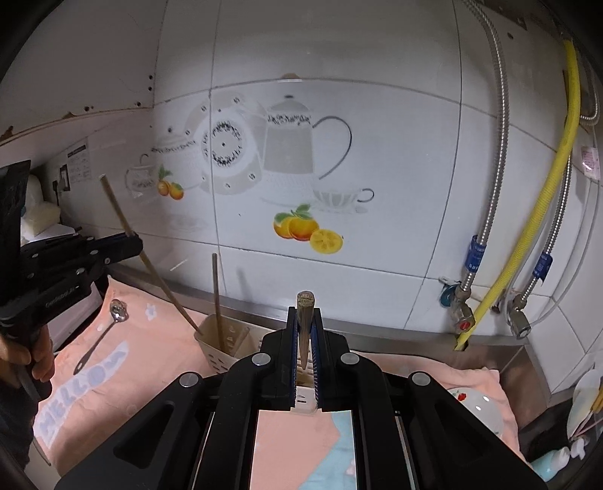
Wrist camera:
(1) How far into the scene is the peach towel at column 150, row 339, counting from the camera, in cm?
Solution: The depth is 43.2 centimetres.
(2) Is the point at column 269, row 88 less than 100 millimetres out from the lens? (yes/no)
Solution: no
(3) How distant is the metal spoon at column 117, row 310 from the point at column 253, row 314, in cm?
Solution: About 39.9 centimetres apart.
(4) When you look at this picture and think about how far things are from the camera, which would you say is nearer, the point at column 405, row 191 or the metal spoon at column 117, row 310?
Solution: The point at column 405, row 191 is nearer the lens.
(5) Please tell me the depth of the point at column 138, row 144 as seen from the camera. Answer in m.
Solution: About 0.309 metres.
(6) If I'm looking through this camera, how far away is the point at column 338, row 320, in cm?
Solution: Looks like 38.5 centimetres.
